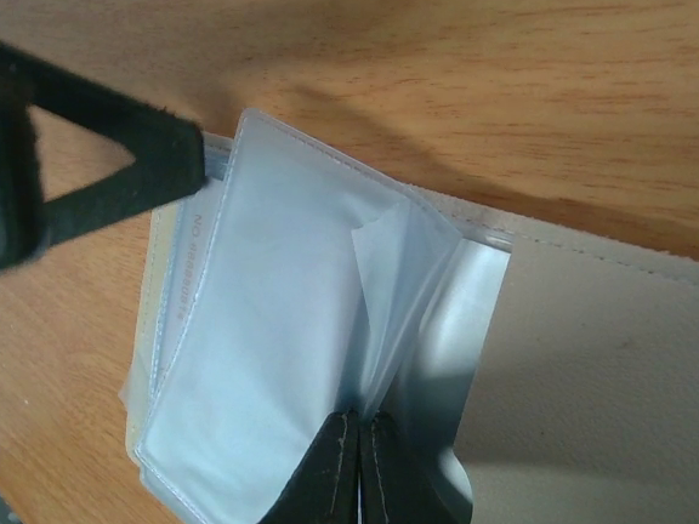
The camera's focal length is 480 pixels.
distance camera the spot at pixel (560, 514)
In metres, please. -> 0.073 m
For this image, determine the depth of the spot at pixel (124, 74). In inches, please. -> 5.8 in
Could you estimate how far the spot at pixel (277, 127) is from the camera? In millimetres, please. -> 104 mm
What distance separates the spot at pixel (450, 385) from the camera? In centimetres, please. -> 8.4 cm
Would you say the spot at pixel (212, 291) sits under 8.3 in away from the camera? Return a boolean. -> True
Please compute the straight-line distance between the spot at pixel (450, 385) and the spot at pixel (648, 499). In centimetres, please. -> 3.3 cm
